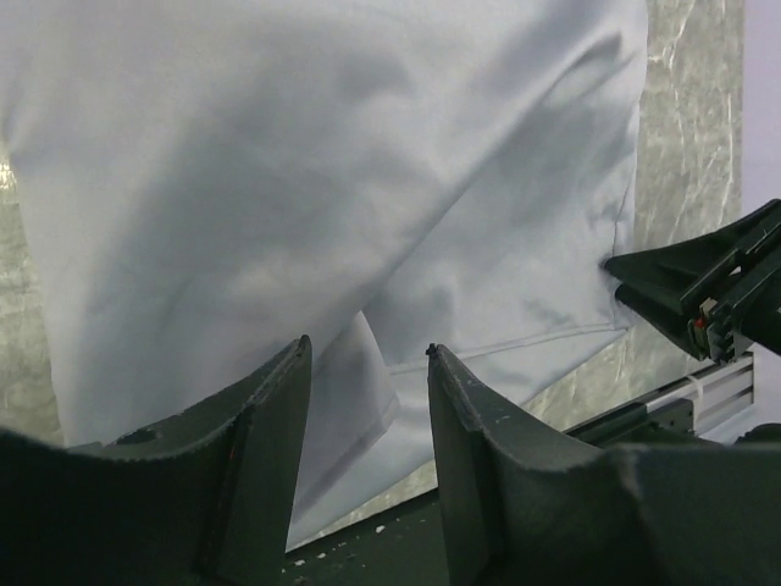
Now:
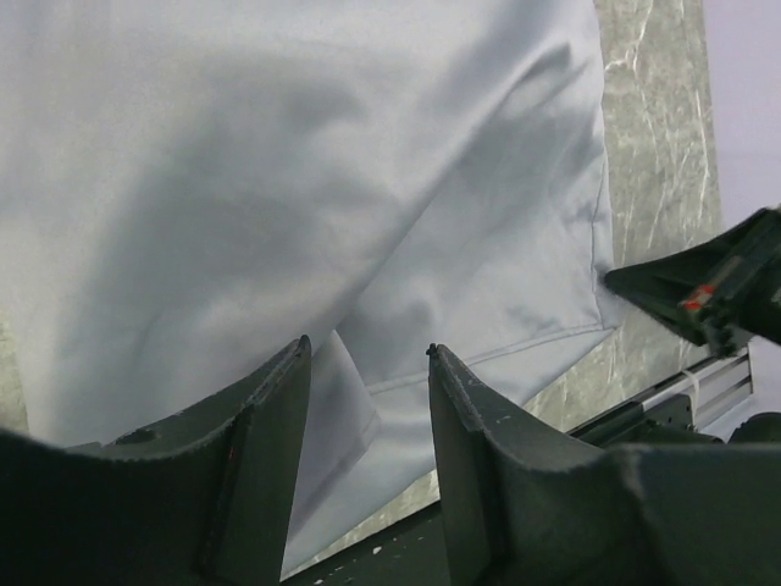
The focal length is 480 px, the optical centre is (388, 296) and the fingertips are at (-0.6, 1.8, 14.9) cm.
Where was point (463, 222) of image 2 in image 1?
[492, 210]
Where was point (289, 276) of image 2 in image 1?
[325, 250]
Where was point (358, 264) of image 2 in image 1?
[393, 242]
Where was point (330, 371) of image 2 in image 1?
[354, 350]
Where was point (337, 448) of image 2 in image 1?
[357, 426]
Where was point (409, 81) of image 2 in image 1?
[460, 57]
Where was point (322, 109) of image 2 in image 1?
[372, 79]
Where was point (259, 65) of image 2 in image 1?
[314, 28]
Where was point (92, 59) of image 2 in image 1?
[145, 8]
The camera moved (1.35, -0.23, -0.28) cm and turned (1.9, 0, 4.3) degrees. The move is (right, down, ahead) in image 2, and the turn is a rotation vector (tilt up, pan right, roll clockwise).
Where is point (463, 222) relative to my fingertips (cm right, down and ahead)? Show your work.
Match in image 1: (492, 210)
Lens distortion: small
With the camera's turn undone = (492, 210) rotated by (-1.9, 0, -4.3) degrees = (485, 219)
Disparity in x = 485 - 463 = 22 px
Pixels from centre = 485 - 388 = 97 px
Depth = (focal length * move right - pixels from centre * move ahead) / disparity = (480 * 1.35 - 97 * (-0.28)) / 22 = (648 - (-27.16)) / 22 = 675.16 / 22 = 30.7 cm
Right of the camera = (x - centre x) * depth / focal length = (463 - 388) * 30.7 / 480 = 4.8 cm
Down from the camera = (y - centre y) * depth / focal length = (222 - 296) * 30.7 / 480 = -4.7 cm
Offset = (right, down, depth) - fingertips = (4.8, -4.7, 30.7) - (-0.6, 1.8, 14.9) = (5.4, -6.5, 15.8) cm
Would closing now pinch that exact spot? no
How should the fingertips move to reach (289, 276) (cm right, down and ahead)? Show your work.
Match in image 1: (325, 250)
Lens distortion: small
With the camera's turn undone = (325, 250) rotated by (-1.9, 0, -4.3) degrees = (322, 271)
Disparity in x = 322 - 289 = 33 px
Pixels from centre = 322 - 388 = -66 px
Depth = (focal length * move right - pixels from centre * move ahead) / disparity = (480 * 1.35 - (-66) * (-0.28)) / 33 = (648 - 18.48) / 33 = 629.52 / 33 = 19.1 cm
Right of the camera = (x - centre x) * depth / focal length = (289 - 388) * 19.1 / 480 = -3.9 cm
Down from the camera = (y - centre y) * depth / focal length = (276 - 296) * 19.1 / 480 = -0.8 cm
Offset = (right, down, depth) - fingertips = (-3.9, -0.8, 19.1) - (-0.6, 1.8, 14.9) = (-3.3, -2.6, 4.2) cm
Would closing now pinch that exact spot? no
